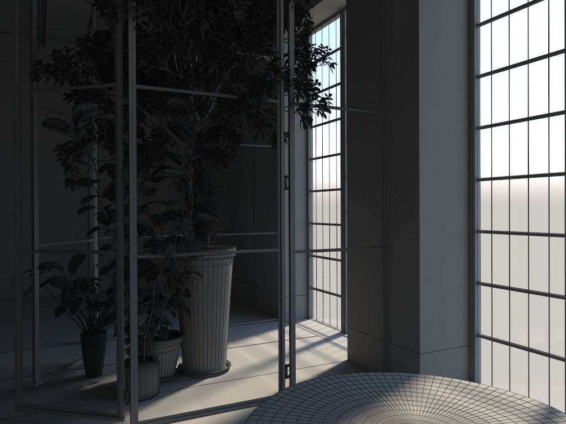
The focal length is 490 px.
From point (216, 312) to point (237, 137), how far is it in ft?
5.00

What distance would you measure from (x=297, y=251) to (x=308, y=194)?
274 cm

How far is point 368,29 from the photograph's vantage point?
14.3 feet

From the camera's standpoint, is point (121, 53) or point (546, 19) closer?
point (121, 53)

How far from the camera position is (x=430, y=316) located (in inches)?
152

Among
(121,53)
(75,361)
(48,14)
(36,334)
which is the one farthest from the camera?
(48,14)

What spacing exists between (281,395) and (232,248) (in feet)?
5.66

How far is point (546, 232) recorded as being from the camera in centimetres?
346

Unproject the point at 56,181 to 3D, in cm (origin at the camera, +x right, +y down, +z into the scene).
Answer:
(-385, -51, 831)

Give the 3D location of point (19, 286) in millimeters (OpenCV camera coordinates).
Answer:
(-1819, 516, 3378)

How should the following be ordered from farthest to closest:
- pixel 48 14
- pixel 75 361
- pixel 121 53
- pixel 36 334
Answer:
pixel 48 14 → pixel 75 361 → pixel 36 334 → pixel 121 53

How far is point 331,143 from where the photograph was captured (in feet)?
19.6

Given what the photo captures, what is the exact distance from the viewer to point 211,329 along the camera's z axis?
13.9 feet

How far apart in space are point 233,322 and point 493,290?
339cm

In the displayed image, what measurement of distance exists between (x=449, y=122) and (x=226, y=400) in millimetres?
2783

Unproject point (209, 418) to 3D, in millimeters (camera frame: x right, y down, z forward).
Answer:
(-508, 1425, 3373)

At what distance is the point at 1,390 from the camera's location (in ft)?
12.9

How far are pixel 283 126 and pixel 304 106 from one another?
9.8 inches

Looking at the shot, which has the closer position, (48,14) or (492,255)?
(492,255)

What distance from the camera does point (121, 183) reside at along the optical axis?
318 centimetres

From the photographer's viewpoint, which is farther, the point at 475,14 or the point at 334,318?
the point at 334,318

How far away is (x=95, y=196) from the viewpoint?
172 inches

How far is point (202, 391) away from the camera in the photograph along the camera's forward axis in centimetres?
387
